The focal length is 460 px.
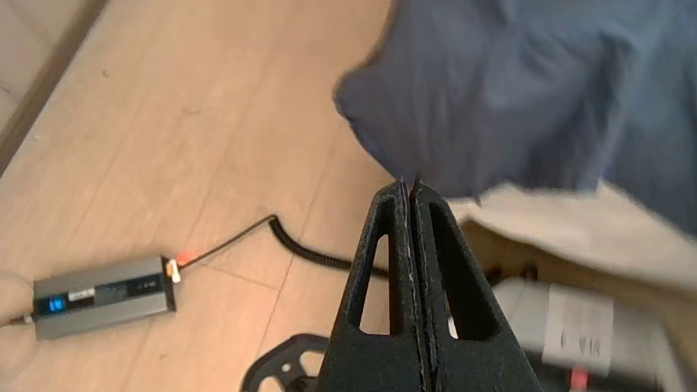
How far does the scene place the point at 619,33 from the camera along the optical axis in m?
0.374

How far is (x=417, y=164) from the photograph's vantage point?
0.514 m

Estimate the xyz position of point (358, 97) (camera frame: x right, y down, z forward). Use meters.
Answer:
(0.012, -0.114, 0.529)

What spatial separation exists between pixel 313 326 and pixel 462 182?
0.558 m

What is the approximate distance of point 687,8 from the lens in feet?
1.253

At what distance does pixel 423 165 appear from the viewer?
1.672 feet

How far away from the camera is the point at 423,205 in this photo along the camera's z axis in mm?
113

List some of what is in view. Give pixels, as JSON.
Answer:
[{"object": "grey power box", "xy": [102, 298]}]

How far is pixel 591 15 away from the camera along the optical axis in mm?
373

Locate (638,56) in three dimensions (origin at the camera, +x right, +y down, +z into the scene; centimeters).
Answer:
(24.4, -11.8, 37.7)

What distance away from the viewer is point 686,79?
15.07 inches

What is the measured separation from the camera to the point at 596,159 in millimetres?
395
